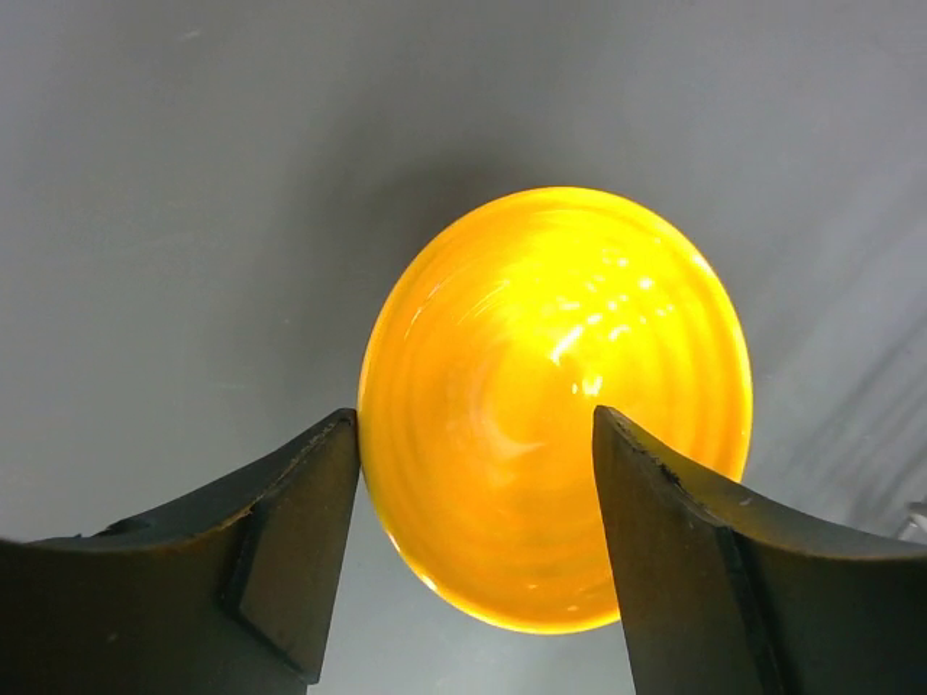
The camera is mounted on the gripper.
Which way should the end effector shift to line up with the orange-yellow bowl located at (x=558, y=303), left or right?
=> Right.
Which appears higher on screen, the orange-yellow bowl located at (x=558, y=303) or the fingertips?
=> The orange-yellow bowl located at (x=558, y=303).
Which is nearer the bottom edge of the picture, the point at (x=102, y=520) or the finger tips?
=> The point at (x=102, y=520).
